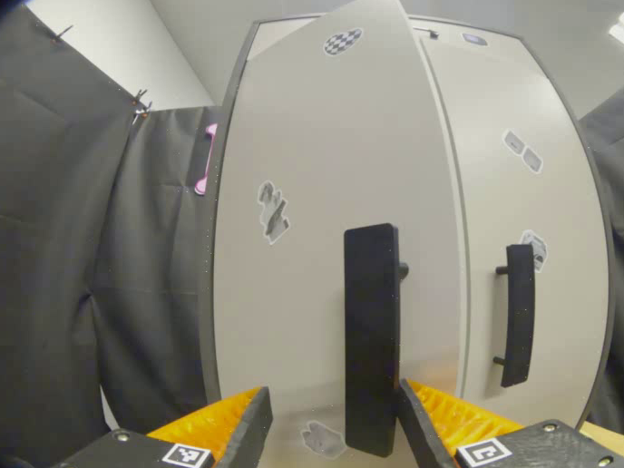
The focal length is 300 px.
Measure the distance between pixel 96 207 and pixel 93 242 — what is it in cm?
11.7

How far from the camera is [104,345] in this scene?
60.8 cm

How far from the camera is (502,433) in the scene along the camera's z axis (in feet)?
0.20

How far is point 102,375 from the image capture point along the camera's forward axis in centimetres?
57.2

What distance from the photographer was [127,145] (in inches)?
30.22

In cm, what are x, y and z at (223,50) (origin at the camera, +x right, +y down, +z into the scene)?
(-68.0, -156.8, 169.9)

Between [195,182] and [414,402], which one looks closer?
[414,402]

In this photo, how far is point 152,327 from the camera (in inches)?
26.29

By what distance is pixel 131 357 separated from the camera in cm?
62.1

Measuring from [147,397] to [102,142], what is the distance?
34.45 inches

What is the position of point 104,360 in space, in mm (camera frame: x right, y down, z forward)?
(-597, 398, 594)

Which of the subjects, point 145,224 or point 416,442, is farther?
point 145,224

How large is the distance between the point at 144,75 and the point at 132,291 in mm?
1458

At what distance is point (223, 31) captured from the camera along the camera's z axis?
1.50m

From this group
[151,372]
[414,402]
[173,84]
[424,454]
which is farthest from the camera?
[173,84]

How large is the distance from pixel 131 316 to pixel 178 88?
1.77m

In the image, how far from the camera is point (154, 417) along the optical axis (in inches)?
23.25

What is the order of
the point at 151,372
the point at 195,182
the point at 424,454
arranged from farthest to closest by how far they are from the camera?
the point at 195,182 → the point at 151,372 → the point at 424,454

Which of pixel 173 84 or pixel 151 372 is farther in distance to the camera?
pixel 173 84

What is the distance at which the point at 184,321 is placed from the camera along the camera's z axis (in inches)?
27.53

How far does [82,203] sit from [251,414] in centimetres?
82.8

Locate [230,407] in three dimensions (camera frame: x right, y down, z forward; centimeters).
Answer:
(-3.7, 8.7, 10.4)

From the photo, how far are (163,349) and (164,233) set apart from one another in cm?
36.6
